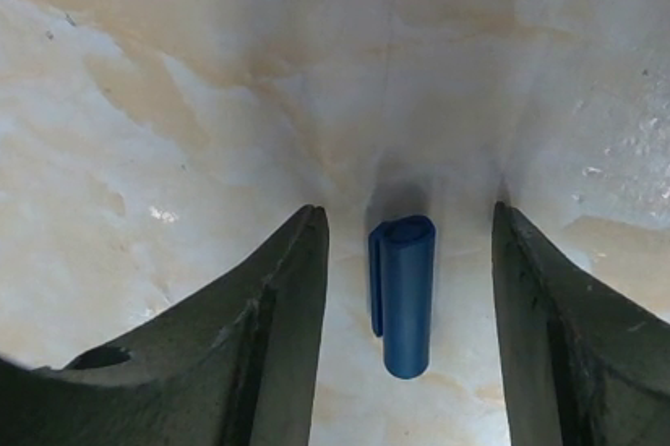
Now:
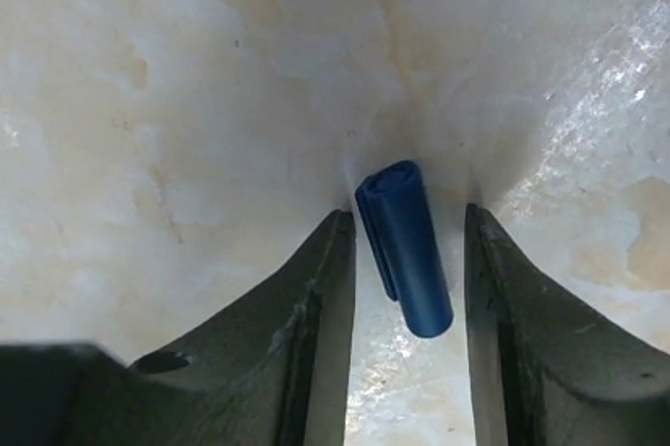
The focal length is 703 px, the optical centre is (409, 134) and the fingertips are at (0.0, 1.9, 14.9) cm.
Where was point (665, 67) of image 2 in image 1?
[554, 116]
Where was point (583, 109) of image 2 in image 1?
[492, 167]
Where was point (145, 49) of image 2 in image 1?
[116, 184]
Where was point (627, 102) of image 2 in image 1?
[530, 154]
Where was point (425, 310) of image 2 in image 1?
[410, 349]
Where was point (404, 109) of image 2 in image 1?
[336, 195]
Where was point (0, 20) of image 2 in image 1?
[7, 183]
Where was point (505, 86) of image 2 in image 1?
[414, 160]
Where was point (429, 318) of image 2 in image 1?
[410, 358]
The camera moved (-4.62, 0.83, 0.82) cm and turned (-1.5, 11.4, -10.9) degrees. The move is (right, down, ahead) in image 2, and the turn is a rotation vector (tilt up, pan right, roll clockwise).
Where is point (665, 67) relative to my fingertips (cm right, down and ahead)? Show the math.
Match in image 1: (554, 116)
Lens distortion: small
Corrected for the turn = (554, 116) rotated by (1.5, -11.4, 10.9) degrees = (415, 112)
Shift in x = 415 − 665 = -250 px
Pixels from centre = 415 − 409 = 6 px
Depth = (focal length × move right − pixels from centre × move ahead) / shift = (703 × (-4.62) − 6 × 0.82) / (-250) = (-3247.86 − 4.92) / (-250) = -3252.78 / (-250) = 13.0 cm
Right of the camera = (x − centre x) × depth / focal length = (665 − 409) × 13.0 / 703 = 4.7 cm
Down from the camera = (y − centre y) × depth / focal length = (67 − 134) × 13.0 / 703 = -1.2 cm
Offset = (right, down, depth) − fingertips = (4.7, -1.2, 13.0) − (0.0, 1.9, 14.9) = (4.7, -3.1, -1.9) cm
Between the fingers? no
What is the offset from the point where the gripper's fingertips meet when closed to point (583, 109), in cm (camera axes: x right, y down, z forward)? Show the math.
Match in image 1: (492, 167)
Lens distortion: small
Corrected for the turn = (492, 167) rotated by (1.5, -11.4, 10.9) degrees = (346, 150)
Shift in x = 346 − 583 = -237 px
Pixels from centre = 346 − 409 = -63 px
Depth = (focal length × move right − pixels from centre × move ahead) / shift = (703 × (-4.62) − (-63) × 0.82) / (-237) = (-3247.86 − (-51.66)) / (-237) = -3196.2 / (-237) = 13.5 cm
Right of the camera = (x − centre x) × depth / focal length = (583 − 409) × 13.5 / 703 = 3.3 cm
Down from the camera = (y − centre y) × depth / focal length = (109 − 134) × 13.5 / 703 = -0.5 cm
Offset = (right, down, depth) − fingertips = (3.3, -0.5, 13.5) − (0.0, 1.9, 14.9) = (3.3, -2.4, -1.4) cm
Between the fingers? no
